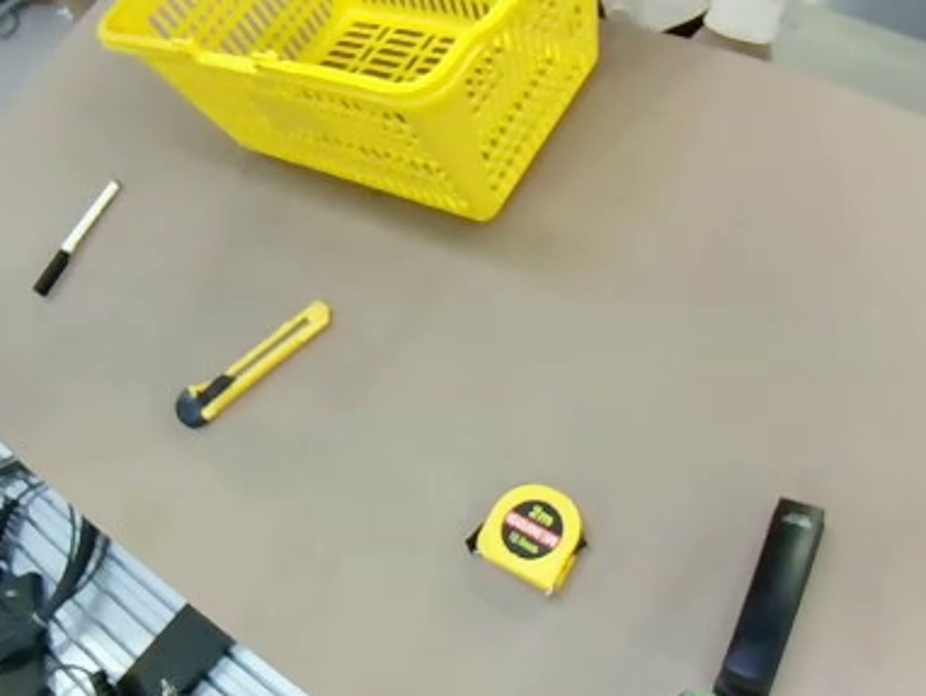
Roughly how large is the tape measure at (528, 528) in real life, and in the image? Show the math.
Real size ~ 6.0 cm
Endpoints: (493, 508), (575, 555)
Apparent size = sqrt((575 - 493)**2 + (555 - 508)**2) = 95 px
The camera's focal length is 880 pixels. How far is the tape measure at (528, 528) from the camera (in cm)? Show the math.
Distance = focal length * real size / apparent size = 880 * 6.0 / 95 = 55.6 cm
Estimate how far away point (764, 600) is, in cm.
45.4
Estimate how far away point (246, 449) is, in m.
0.66
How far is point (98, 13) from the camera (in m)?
1.00
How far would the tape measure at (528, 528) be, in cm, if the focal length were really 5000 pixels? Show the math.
Distance = focal length * real size / apparent size = 5000 * 6.0 / 95 = 315.8 cm
